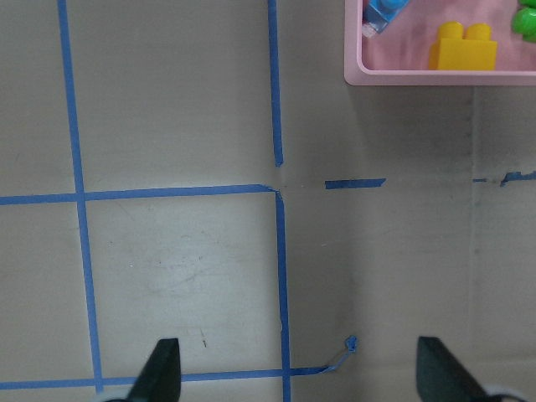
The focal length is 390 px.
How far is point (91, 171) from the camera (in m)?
0.467
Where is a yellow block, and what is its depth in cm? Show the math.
Position in the image: (464, 50)
Edge pixels: (431, 45), (497, 47)
Size in the image = sqrt((497 - 431)^2 + (47 - 45)^2) = 66 px
Physical size ≈ 7.0 cm
Distance = focal length * physical size / size in the image = 390 * 7.0 / 66 = 41.4 cm
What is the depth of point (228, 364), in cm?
50.0
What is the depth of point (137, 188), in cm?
47.1
